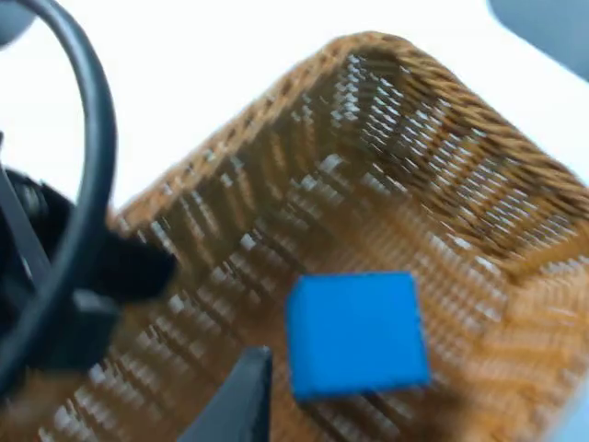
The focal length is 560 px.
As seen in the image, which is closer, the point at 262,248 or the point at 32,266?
the point at 32,266

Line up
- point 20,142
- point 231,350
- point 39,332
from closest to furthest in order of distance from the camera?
point 39,332 → point 231,350 → point 20,142

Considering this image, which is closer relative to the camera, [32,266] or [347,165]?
[32,266]

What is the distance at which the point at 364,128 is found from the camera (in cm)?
37.9

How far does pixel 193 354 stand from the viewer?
34.6 cm

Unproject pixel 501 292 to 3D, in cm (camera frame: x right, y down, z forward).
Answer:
(13.8, 3.7, 37.4)

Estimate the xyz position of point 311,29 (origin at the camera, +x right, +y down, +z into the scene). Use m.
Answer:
(0.015, -0.179, 0.486)

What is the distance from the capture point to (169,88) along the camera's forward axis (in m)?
0.460

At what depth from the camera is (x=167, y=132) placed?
1.462 feet

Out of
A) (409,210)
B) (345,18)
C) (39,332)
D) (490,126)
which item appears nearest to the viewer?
(39,332)

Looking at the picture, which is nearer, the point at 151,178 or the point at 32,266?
the point at 32,266

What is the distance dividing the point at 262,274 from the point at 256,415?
0.283 m

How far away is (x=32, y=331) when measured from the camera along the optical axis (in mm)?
127

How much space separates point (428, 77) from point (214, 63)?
0.214 m

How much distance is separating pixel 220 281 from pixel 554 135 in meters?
0.297

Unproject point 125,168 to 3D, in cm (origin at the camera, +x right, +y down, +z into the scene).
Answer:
(-12.9, -5.2, 43.2)

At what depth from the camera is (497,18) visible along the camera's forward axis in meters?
0.499

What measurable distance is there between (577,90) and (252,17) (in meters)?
0.282

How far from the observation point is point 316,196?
0.394 m

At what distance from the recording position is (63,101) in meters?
0.452

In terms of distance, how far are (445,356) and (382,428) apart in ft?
0.202

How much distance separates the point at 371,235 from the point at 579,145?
0.204 meters

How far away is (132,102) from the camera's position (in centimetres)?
45.4
